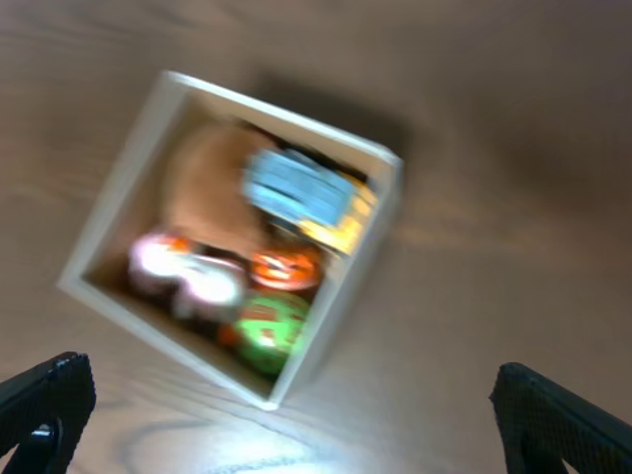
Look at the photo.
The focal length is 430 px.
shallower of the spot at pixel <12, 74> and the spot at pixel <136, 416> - The spot at pixel <136, 416>
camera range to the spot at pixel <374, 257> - 38.1 centimetres
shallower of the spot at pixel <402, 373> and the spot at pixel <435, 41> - The spot at pixel <402, 373>
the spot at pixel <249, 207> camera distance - 34.1 centimetres
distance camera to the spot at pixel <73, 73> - 48.7 centimetres
